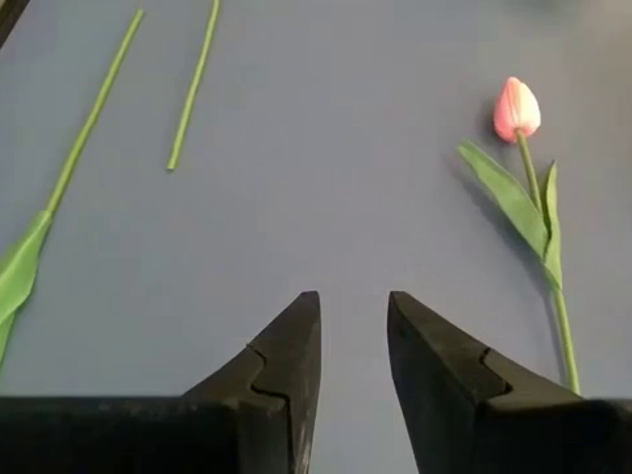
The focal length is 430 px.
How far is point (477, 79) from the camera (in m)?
0.33
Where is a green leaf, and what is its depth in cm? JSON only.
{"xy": [3, 290], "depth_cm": 20.7}
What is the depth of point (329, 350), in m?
0.23
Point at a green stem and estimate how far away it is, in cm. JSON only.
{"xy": [70, 163], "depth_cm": 25.8}
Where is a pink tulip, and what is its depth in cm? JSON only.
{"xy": [518, 111], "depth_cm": 28.7}
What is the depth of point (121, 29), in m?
0.31
